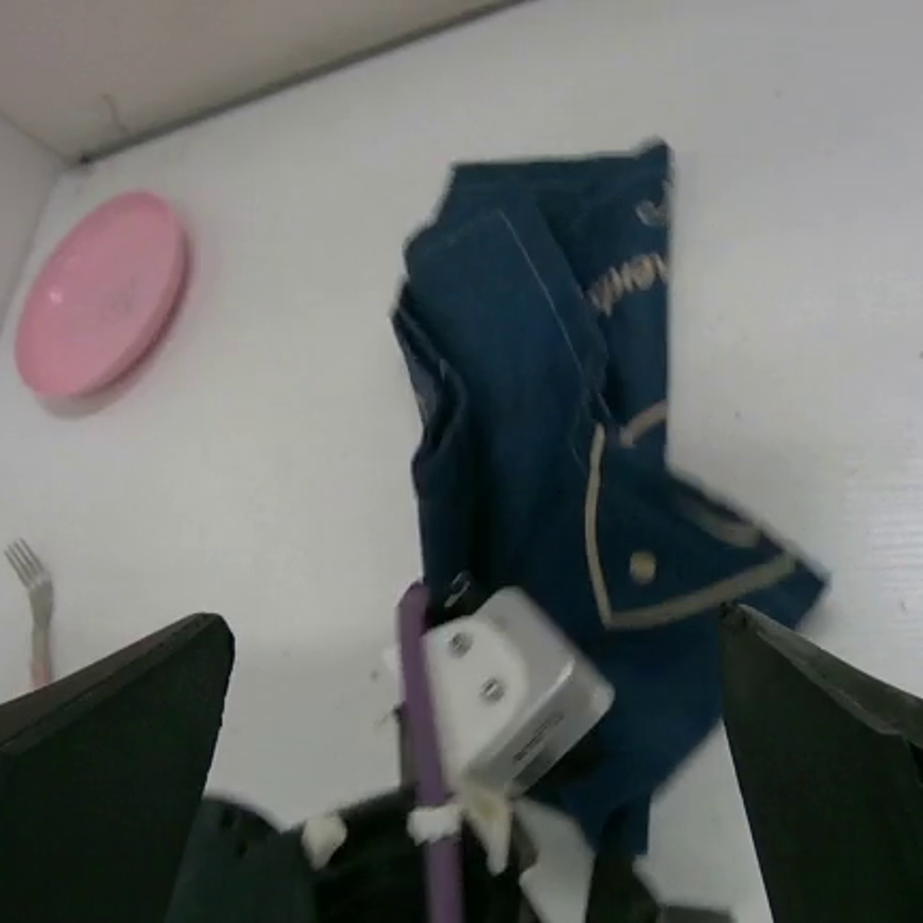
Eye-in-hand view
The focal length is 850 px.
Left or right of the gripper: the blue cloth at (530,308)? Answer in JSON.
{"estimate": "right"}
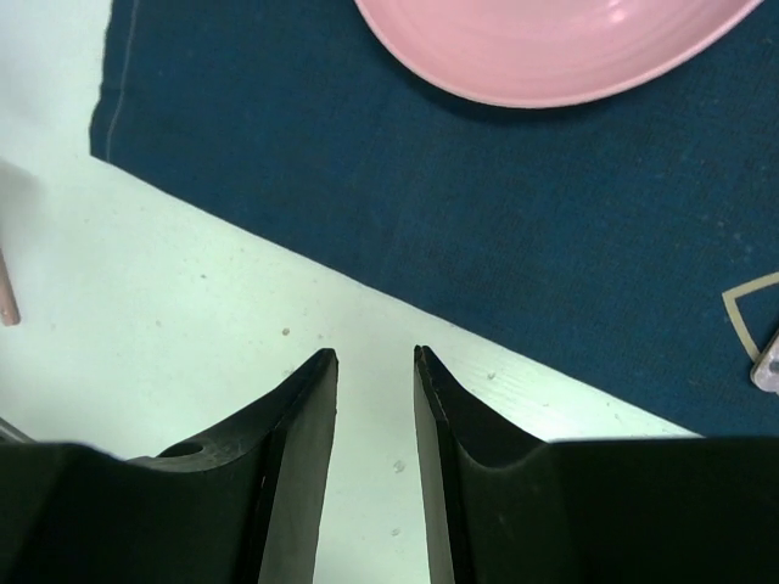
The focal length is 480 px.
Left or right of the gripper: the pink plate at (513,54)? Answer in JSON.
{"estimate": "right"}
